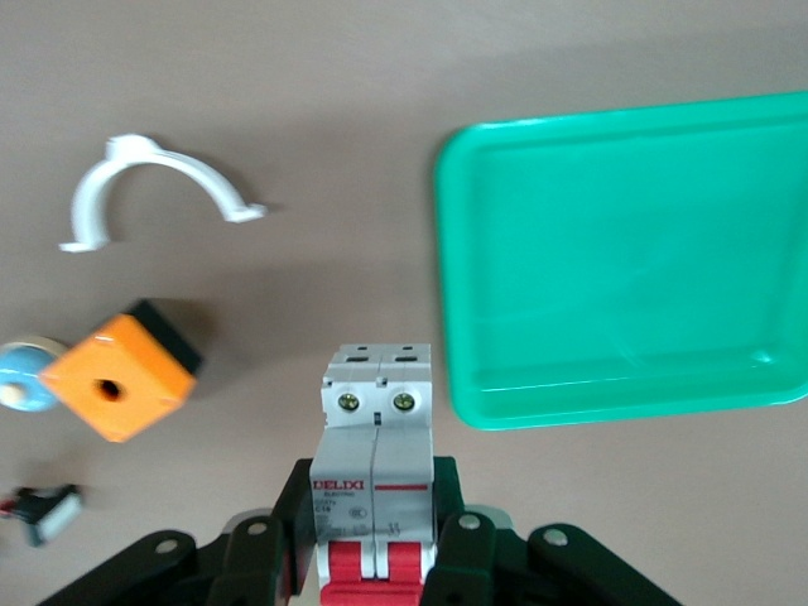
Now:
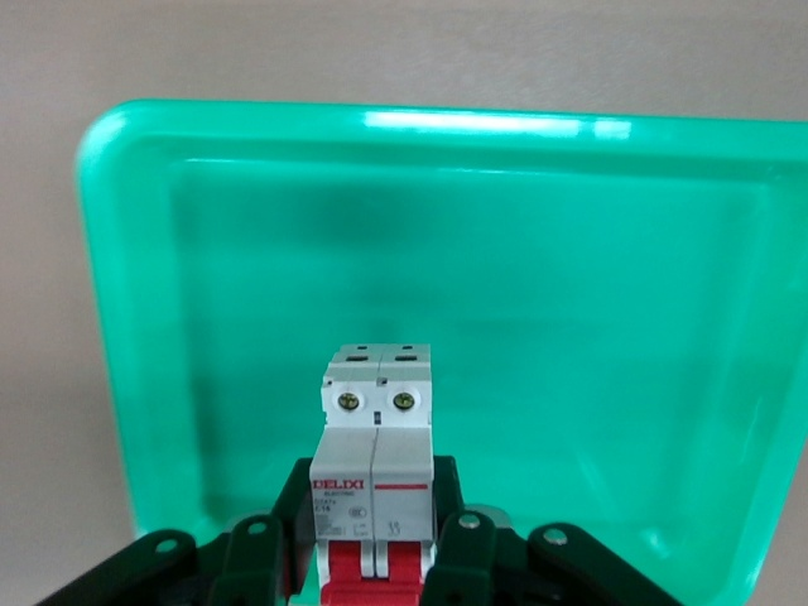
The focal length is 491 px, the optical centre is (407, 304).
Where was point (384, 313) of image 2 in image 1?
[602, 234]
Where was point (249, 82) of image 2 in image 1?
[526, 101]
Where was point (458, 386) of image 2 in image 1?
[646, 274]
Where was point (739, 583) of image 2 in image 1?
out of view
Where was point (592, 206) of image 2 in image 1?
[732, 150]
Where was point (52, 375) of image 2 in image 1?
[382, 305]
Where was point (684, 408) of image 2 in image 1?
[784, 267]
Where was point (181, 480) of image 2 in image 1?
[469, 360]
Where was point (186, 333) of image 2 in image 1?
[475, 264]
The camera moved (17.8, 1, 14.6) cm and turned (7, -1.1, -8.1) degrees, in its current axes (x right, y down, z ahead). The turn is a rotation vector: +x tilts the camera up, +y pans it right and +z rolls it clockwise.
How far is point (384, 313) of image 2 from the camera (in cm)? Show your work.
Same point in image 1: (602, 234)
Lens distortion: small
Corrected for the turn = (602, 234) rotated by (-7, 1.1, 8.1) degrees = (615, 323)
Parallax in x = 615 − 384 = 231 px
Pixels from centre = 615 − 407 = 208 px
Depth = (focal length × move right − pixels from centre × move ahead) ÷ parallax = (491 × 17.8 − 208 × 14.6) ÷ 231 = (8739.8 − 3036.8) ÷ 231 = 5703 ÷ 231 = 24.7 cm
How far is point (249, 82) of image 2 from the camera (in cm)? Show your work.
Same point in image 1: (526, 101)
Lens distortion: small
Corrected for the turn = (526, 101) rotated by (-7, 1.1, 8.1) degrees = (554, 186)
Parallax in x = 554 − 249 = 305 px
Pixels from centre = 554 − 407 = 147 px
Depth = (focal length × move right − pixels from centre × move ahead) ÷ parallax = (491 × 17.8 − 147 × 14.6) ÷ 305 = (8739.8 − 2146.2) ÷ 305 = 6593.6 ÷ 305 = 21.6 cm
